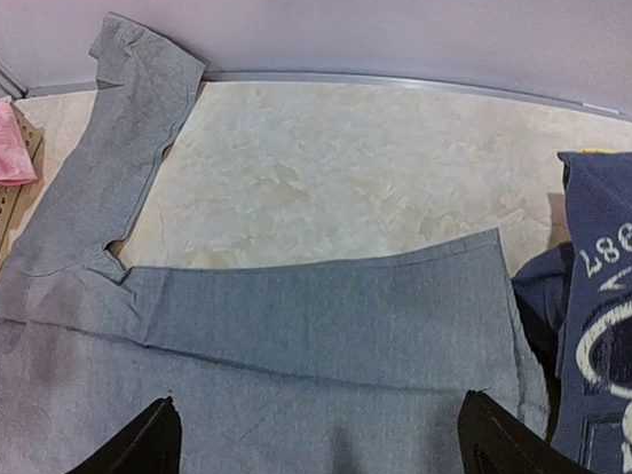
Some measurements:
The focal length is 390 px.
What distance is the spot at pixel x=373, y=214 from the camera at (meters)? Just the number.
0.311
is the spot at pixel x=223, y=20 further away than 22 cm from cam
Yes.
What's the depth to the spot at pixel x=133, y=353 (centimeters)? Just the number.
30.6
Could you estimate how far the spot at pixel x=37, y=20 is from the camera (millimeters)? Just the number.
386
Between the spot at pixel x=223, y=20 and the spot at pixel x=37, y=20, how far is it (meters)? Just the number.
0.305
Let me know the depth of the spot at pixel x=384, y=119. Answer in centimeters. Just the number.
34.4
